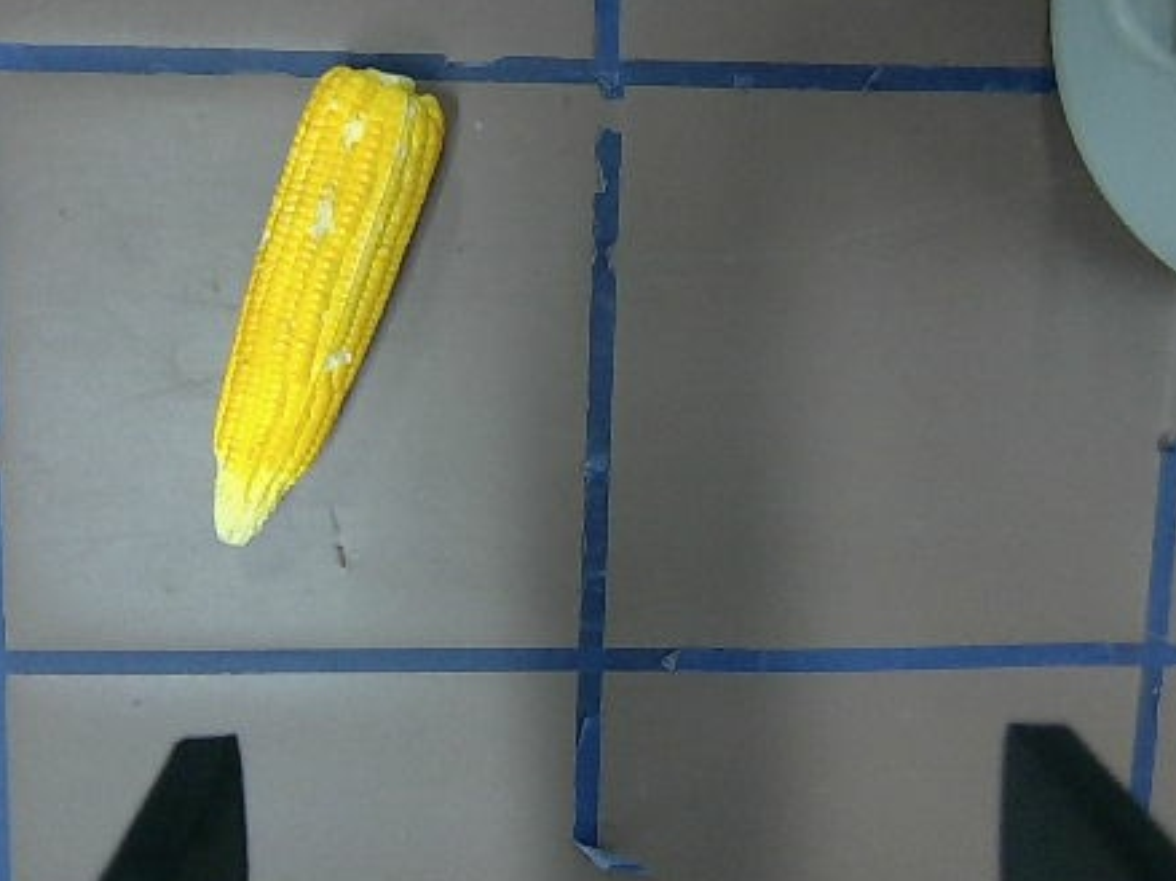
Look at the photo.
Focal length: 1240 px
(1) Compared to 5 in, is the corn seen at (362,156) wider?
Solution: no
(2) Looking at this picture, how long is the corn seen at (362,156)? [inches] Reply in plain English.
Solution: The true length of the corn seen at (362,156), not its pixel size, is 7.3 in.
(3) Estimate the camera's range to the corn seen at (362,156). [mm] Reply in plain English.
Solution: The corn seen at (362,156) is at a depth of 440 mm.
